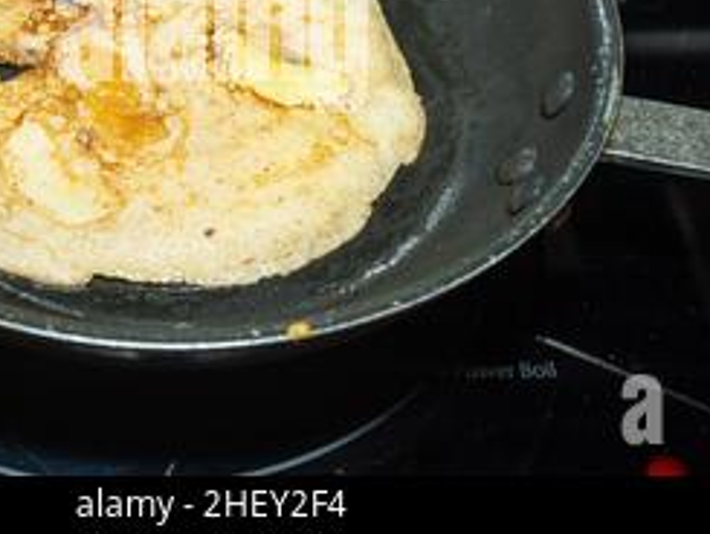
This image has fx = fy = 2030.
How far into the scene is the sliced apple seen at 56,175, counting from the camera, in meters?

0.644 meters

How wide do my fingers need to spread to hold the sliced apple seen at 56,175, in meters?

0.023 meters

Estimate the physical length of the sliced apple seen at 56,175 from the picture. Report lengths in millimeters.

39 millimeters

